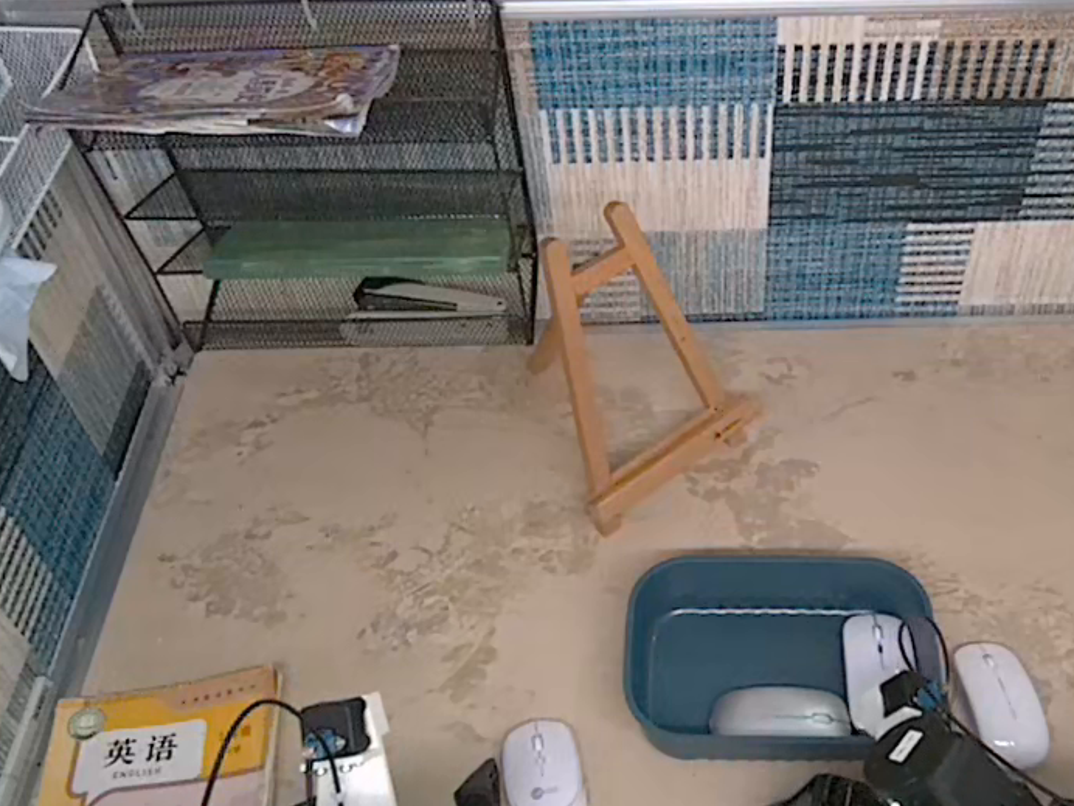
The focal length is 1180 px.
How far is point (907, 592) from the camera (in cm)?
95.1
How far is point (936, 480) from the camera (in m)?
1.113
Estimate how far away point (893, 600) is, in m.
0.971
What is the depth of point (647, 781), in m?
0.920
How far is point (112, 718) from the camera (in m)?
0.941
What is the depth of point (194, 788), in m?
0.923
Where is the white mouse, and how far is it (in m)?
(540, 755), 0.909 m
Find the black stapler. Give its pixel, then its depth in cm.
(384, 295), 111.6 cm
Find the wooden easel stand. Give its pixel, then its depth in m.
(610, 497), 1.031 m
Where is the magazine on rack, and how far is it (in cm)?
(183, 89), 88.9 cm
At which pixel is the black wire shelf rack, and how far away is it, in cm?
(413, 230), 112.3 cm
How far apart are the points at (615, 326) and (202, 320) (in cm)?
40.9
